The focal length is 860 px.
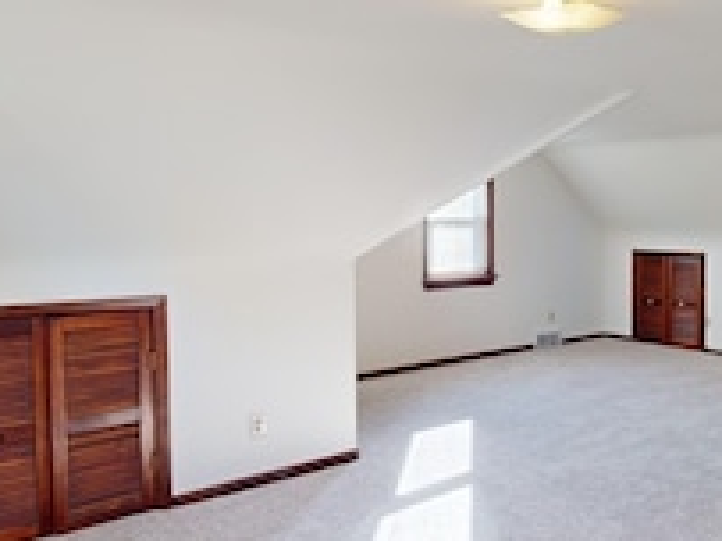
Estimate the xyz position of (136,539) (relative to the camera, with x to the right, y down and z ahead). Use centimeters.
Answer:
(-89, 114, 399)

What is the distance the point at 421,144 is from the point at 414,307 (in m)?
3.45

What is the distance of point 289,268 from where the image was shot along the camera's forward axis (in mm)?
4679

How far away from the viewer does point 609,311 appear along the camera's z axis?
8.44 m

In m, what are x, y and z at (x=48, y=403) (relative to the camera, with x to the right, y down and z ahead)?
(-1.28, 0.57, 4.12)

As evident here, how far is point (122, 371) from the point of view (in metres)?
4.27

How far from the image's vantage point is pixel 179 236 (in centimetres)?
415

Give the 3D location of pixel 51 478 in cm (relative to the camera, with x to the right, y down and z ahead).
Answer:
(-126, 89, 412)

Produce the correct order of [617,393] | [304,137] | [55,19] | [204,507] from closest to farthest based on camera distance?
[55,19]
[304,137]
[204,507]
[617,393]

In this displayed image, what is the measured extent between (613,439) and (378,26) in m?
3.14

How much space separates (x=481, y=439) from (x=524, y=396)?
1095 millimetres

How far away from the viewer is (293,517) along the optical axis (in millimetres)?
4091

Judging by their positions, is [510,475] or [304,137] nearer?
[304,137]

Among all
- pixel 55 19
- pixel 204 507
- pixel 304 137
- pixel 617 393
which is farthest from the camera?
pixel 617 393

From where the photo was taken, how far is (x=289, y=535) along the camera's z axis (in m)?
3.88

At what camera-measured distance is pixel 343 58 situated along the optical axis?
317 centimetres

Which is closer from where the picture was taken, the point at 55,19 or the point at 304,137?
the point at 55,19

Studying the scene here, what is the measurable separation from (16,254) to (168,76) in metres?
1.26

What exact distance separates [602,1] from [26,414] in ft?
9.90

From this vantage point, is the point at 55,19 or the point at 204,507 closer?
the point at 55,19

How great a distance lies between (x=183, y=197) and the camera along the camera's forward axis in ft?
12.6

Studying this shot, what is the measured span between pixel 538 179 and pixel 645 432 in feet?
11.1

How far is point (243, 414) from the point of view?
4.58 meters
